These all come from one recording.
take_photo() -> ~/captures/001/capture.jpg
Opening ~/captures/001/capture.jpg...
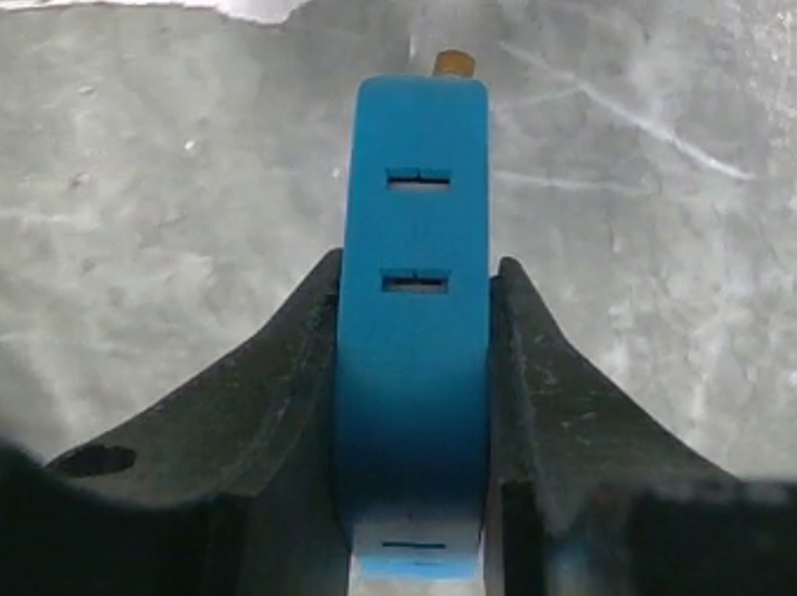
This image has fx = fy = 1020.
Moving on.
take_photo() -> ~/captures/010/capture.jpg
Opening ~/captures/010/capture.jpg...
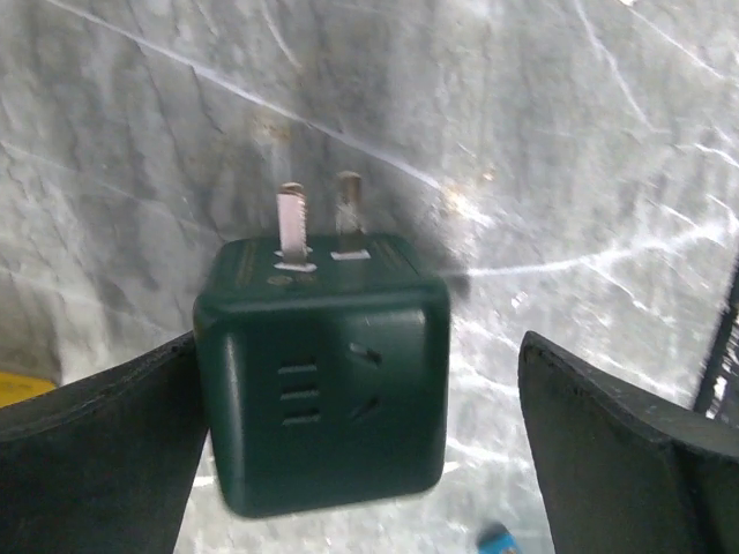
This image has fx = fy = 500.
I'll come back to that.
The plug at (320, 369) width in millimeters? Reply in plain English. The plug at (320, 369) is roughly 54 millimetres across.
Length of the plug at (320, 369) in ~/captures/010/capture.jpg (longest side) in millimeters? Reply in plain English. The length of the plug at (320, 369) in ~/captures/010/capture.jpg is about 88 millimetres.
